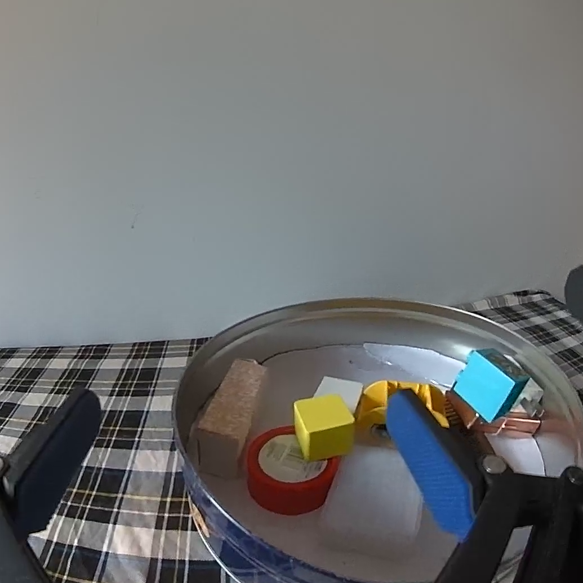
How much jaw opening does the cork block @ (225, 423) require in mm? Number only. -> 29
From this vantage point, how far off is the red tape roll @ (285, 484) in mm? Number only. -> 161
Work out how far the turquoise bear brick @ (492, 382) is from the camera's viewpoint. I need it in mm. Number only. -> 163
